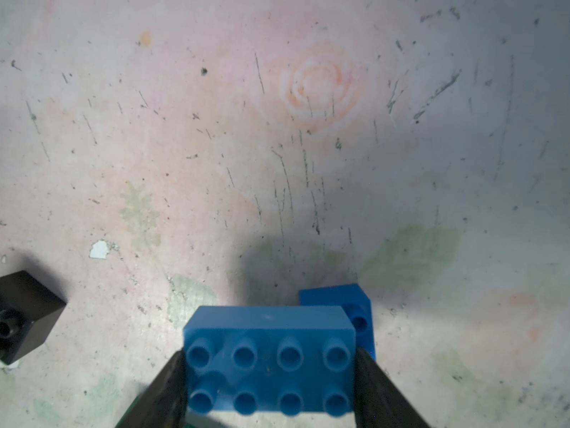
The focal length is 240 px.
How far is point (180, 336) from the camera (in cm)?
14.0
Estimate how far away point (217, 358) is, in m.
0.080
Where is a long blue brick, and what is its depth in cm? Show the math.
Position in the image: (268, 358)
Endpoints: (186, 359), (353, 361)
Apparent size = sqrt((353 - 186)^2 + (361 - 359)^2) = 167 px
Physical size ≈ 5.4 cm
Distance from the camera = focal length * physical size / apparent size = 240 * 5.4 / 167 = 7.8 cm
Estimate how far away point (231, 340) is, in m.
0.080
